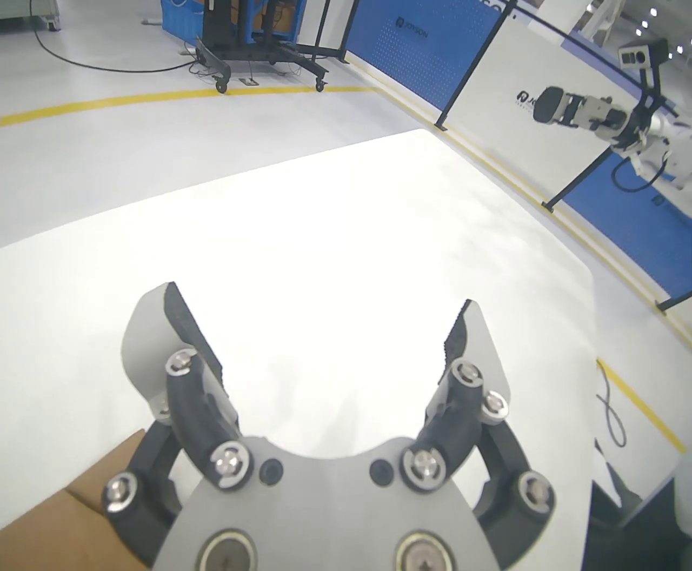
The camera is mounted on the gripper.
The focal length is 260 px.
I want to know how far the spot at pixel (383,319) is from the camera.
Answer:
299 millimetres
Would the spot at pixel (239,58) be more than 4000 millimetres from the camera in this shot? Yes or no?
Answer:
no
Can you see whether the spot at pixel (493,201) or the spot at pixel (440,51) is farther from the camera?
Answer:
the spot at pixel (440,51)
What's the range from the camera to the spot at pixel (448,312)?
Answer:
346 millimetres
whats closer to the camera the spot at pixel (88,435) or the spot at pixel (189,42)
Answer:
the spot at pixel (88,435)
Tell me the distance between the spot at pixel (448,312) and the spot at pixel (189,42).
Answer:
2991 millimetres
